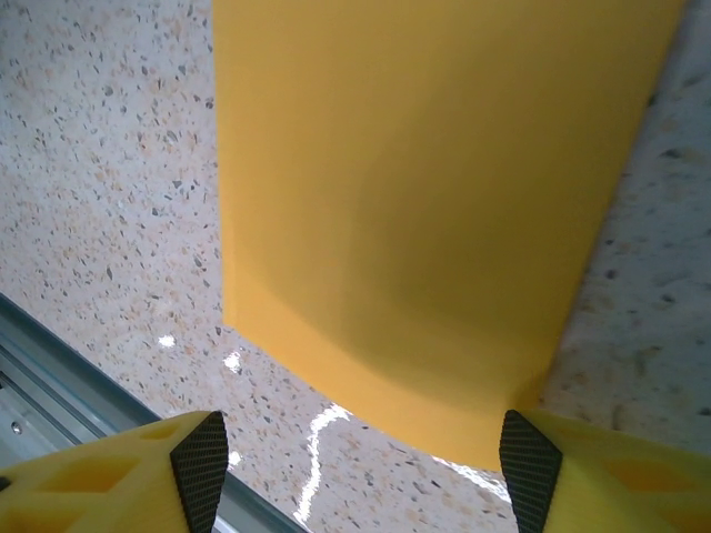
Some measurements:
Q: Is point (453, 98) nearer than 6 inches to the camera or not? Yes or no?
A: yes
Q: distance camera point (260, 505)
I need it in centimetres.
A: The camera is 18.1 centimetres from point (260, 505).
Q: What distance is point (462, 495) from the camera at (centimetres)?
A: It's roughly 11.7 centimetres from the lens.
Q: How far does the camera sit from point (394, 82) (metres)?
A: 0.088 metres, roughly.
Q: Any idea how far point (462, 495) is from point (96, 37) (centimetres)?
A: The distance is about 17.1 centimetres.
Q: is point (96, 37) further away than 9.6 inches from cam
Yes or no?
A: no
